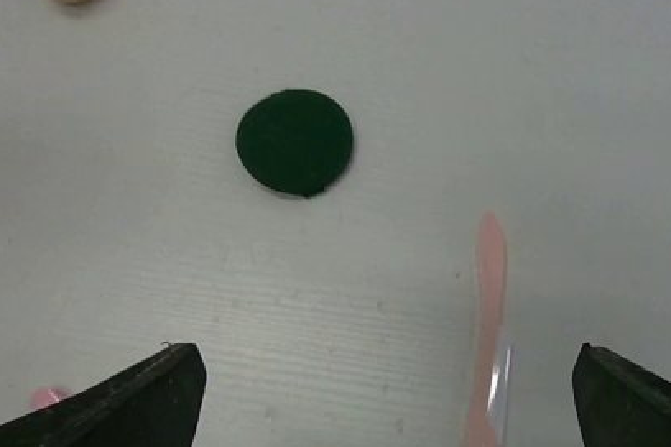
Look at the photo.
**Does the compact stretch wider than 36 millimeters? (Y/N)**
Y

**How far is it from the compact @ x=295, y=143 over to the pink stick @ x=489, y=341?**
121 millimeters

